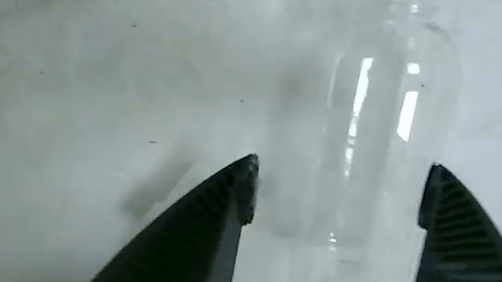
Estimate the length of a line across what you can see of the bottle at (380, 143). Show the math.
Physical span ≈ 4.6 cm
Edges: (323, 131), (434, 155)
Apparent span = √((434 − 323)² + (155 − 131)²) = 114 px
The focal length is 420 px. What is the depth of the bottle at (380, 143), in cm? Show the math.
Depth = focal length × physical span / apparent span = 420 × 4.6 / 114 = 16.9 cm
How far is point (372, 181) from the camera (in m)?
0.174
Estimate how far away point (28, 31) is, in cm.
15.7
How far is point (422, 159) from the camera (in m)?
0.171
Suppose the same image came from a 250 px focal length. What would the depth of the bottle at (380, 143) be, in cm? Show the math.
Depth = focal length × physical span / apparent span = 250 × 4.6 / 114 = 10.1 cm
